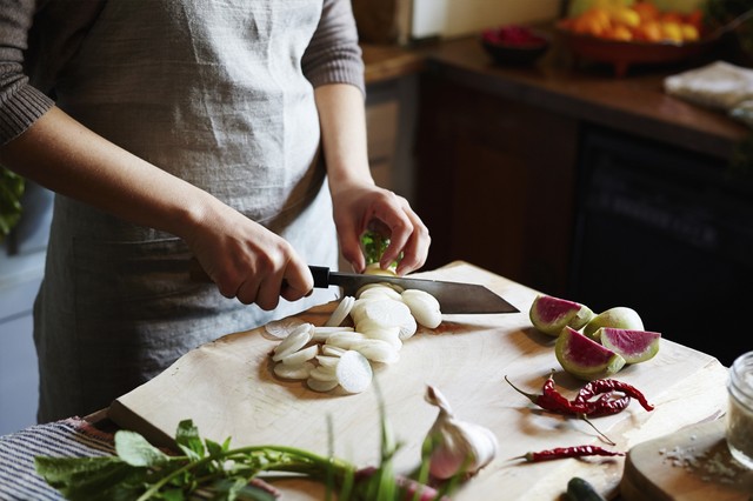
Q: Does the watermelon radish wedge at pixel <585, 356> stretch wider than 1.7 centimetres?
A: yes
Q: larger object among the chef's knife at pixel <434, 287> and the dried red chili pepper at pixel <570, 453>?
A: the chef's knife
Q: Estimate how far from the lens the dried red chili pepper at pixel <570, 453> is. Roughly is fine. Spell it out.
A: one hundred twenty-one centimetres
